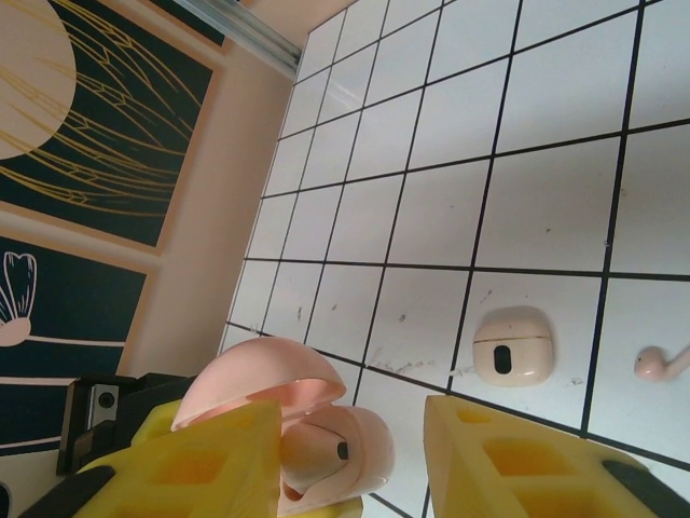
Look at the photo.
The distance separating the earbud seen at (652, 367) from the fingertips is 22.3 centimetres.
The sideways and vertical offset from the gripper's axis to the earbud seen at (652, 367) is 17.0 centimetres to the right and 8.5 centimetres down.
